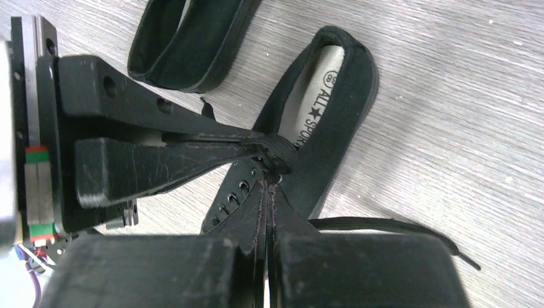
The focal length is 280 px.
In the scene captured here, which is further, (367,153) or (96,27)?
(96,27)

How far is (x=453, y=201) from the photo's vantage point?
0.209 m

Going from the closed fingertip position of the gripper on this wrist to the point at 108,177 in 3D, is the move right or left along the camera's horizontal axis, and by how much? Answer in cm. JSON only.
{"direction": "left", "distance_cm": 5.2}

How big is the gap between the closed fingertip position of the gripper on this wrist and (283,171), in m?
0.042

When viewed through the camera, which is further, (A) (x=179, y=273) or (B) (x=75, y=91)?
(B) (x=75, y=91)

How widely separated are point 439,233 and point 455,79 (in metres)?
0.118

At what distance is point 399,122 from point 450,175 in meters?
0.054

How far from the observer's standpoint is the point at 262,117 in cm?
20.4

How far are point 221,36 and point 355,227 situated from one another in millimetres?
198

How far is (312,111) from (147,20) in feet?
0.488

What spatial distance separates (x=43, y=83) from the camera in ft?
0.301

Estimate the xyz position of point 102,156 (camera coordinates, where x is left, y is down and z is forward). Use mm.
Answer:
(57, 0, 92)

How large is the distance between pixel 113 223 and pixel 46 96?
9.0 centimetres

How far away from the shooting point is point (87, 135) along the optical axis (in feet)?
0.331

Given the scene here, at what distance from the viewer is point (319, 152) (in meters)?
0.191

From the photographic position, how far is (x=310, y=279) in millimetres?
31

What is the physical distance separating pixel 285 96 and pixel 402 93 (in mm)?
93

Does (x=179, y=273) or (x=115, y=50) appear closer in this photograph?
(x=179, y=273)

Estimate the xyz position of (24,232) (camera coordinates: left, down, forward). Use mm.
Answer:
(80, 25, 88)

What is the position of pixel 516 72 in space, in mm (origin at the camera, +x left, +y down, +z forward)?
(-162, -55, 183)

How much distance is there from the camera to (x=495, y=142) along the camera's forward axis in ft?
0.633

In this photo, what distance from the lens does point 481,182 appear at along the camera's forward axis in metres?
0.200

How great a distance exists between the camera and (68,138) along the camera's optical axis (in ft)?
0.304

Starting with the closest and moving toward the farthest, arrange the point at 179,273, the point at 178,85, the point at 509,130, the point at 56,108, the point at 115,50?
the point at 179,273 → the point at 56,108 → the point at 509,130 → the point at 178,85 → the point at 115,50

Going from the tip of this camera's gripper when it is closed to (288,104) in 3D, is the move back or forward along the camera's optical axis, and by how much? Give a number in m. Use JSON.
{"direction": "forward", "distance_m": 0.063}

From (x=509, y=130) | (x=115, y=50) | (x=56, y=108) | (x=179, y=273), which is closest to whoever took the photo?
(x=179, y=273)

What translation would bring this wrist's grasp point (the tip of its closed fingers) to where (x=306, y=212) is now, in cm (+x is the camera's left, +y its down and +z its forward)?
(-3.0, 2.9, 7.4)
